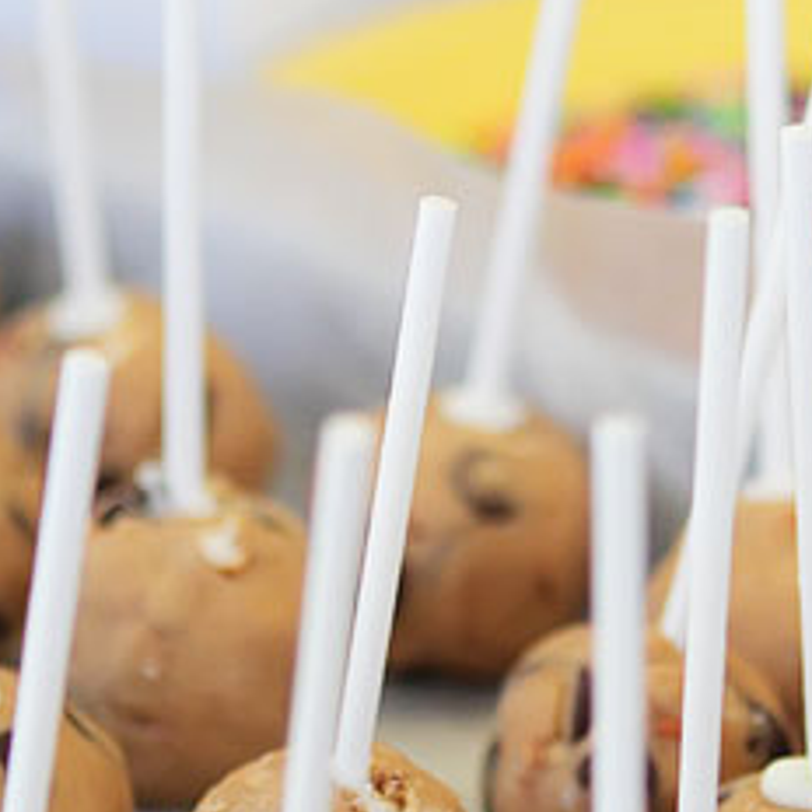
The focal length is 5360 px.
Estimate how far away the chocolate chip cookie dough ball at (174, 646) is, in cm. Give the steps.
Opposite edges: (188, 509), (187, 811)
Actual size ~ 3.7 cm
Size in the image = sqrt((188 - 187)**2 + (811 - 509)**2) = 302 px
Depth = focal length * actual size / size in the image = 5360 * 3.7 / 302 = 65.7 cm
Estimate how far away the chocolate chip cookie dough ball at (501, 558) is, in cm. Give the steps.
Opposite edges: (522, 409), (485, 685)
Actual size ~ 3.6 cm
Size in the image = sqrt((522 - 485)**2 + (685 - 409)**2) = 278 px
Depth = focal length * actual size / size in the image = 5360 * 3.6 / 278 = 69.4 cm
